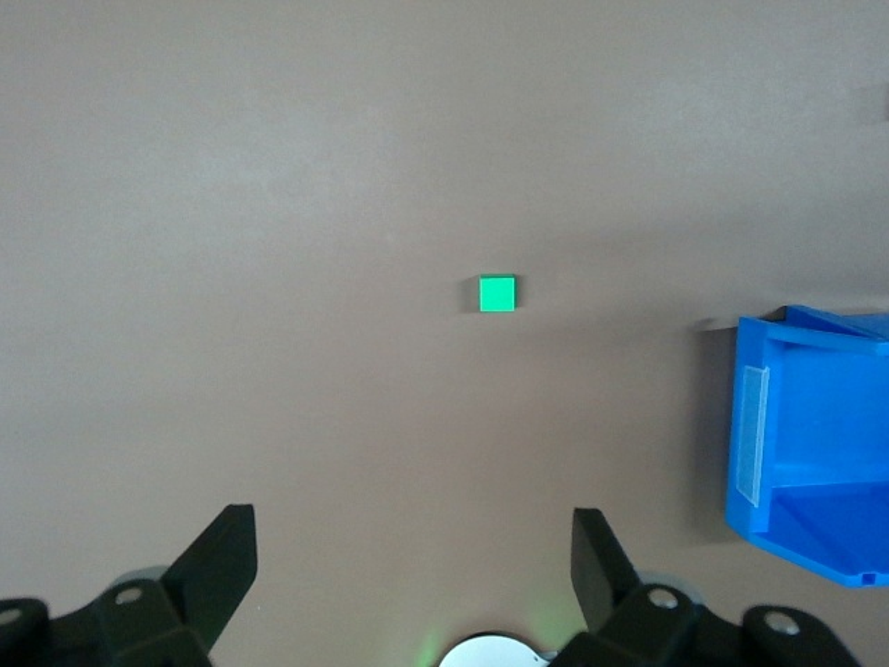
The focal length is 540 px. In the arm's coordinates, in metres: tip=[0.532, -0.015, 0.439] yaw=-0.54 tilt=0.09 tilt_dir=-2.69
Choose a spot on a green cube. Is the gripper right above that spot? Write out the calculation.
Green cube: pixel (495, 288)
Going straight down, the gripper lands at: (458, 331)
Offset right in the image ≈ 0.040 m
Offset up in the image ≈ 0.048 m
Image right, in the arm's axes = (cos(yaw), sin(yaw)) = (cos(-0.54), sin(-0.54)) = (0.858, -0.514)
Image up, in the arm's axes = (-sin(yaw), cos(yaw)) = (0.514, 0.858)
Move = offset right × image right + offset up × image up = 0.040 × (0.858, -0.514) + 0.048 × (0.514, 0.858) = (0.059, 0.021) m
New position = tip + move = (0.532, -0.015) + (0.059, 0.021) = (0.591, 0.006) m
Length of the move = √(0.059² + 0.021²) = 0.063 m
Lined up (within 0.02 m)? 0.063 ≥ 0.02, so no
